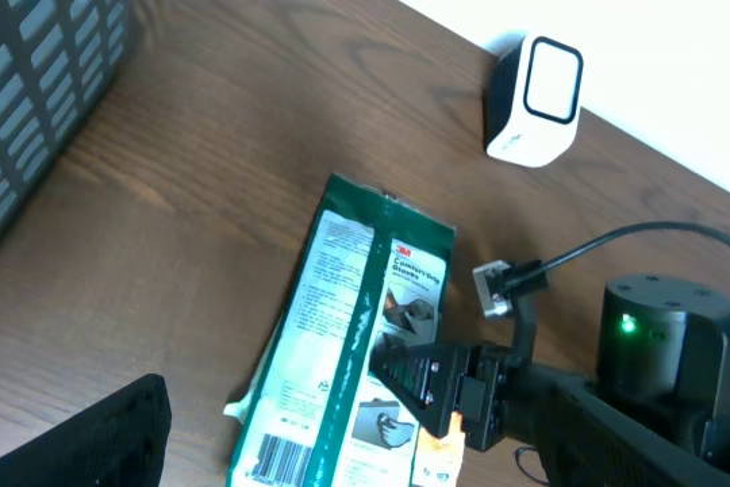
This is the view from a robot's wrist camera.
[request] Is rightward gripper motion going to take it away from the barcode at pixel (283, 457)? True or false?
[reply] true
[request] Measured directly from the gripper's fingertips, is the green packet at pixel (331, 432) more than 10cm away? True or false?
[reply] true
